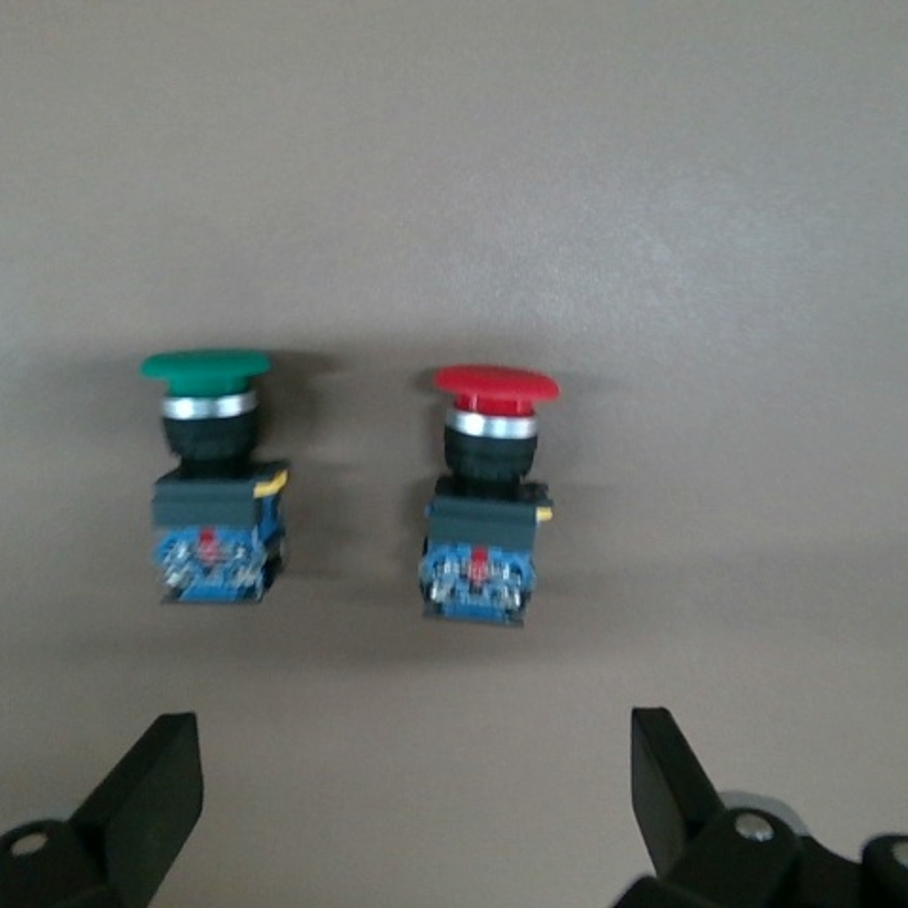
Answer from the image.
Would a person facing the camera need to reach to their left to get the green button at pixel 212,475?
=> No
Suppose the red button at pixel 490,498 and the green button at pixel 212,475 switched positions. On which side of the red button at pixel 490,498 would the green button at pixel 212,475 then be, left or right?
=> Right
